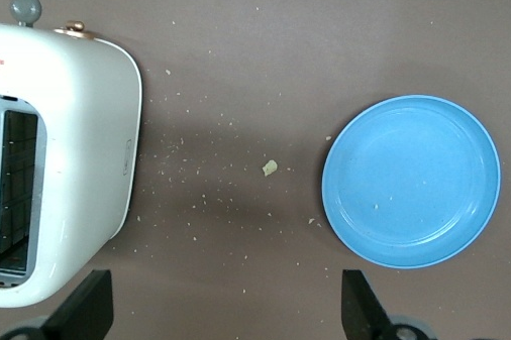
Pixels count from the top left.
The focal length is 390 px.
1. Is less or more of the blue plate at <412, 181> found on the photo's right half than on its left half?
More
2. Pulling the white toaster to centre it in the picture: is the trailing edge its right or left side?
Left
